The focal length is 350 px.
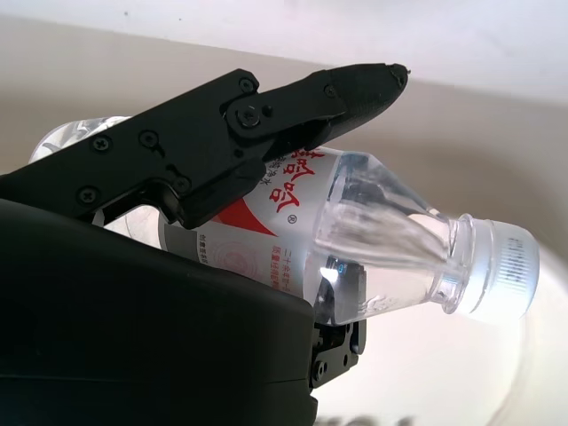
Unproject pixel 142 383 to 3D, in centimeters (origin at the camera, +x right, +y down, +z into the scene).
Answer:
(-2.4, 2.7, 5.6)

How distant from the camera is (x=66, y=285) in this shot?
49 millimetres

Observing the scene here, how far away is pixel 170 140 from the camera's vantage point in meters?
0.073

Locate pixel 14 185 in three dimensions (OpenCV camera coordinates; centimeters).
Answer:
(-4.9, -0.5, 6.1)

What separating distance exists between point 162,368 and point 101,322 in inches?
0.53

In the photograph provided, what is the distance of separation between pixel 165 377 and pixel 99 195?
1.40 inches

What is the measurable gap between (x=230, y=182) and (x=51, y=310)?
0.140 ft

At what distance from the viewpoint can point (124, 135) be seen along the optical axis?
0.070 m

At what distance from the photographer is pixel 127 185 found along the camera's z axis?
6.8 cm

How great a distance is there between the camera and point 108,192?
6.7cm

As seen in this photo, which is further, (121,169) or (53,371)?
(121,169)

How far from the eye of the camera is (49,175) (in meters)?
0.064

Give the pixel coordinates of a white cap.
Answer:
(503, 271)

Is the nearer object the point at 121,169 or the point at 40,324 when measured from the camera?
the point at 40,324

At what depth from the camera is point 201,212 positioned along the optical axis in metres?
0.077

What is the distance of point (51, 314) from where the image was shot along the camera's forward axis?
0.157 feet
